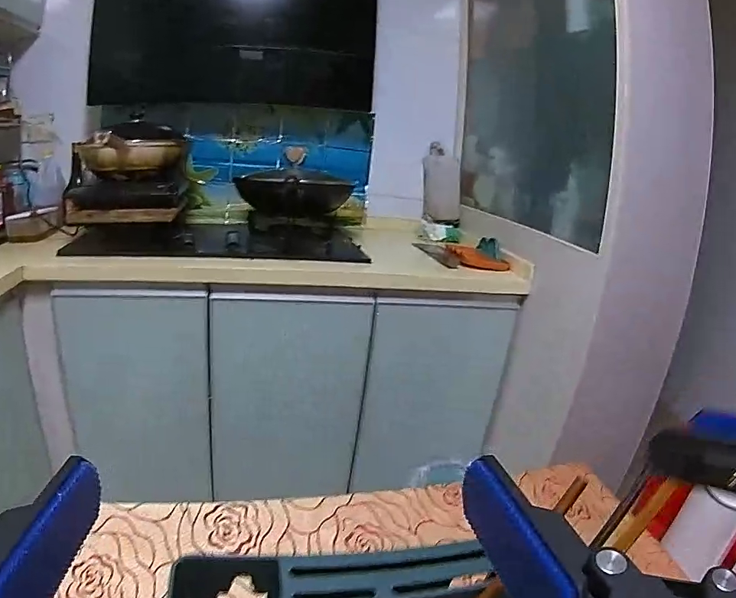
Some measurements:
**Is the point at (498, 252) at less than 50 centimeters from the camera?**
No

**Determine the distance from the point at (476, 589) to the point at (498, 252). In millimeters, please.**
Approximately 1081 millimeters.

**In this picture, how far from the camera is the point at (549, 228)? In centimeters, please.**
Somewhere near 107.7 centimeters.

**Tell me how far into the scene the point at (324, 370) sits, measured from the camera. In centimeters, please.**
108.3 centimeters from the camera.

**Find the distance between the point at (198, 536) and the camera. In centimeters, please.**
I'd say 39.6 centimeters.

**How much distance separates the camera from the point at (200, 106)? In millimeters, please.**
It's roughly 1329 millimeters from the lens.

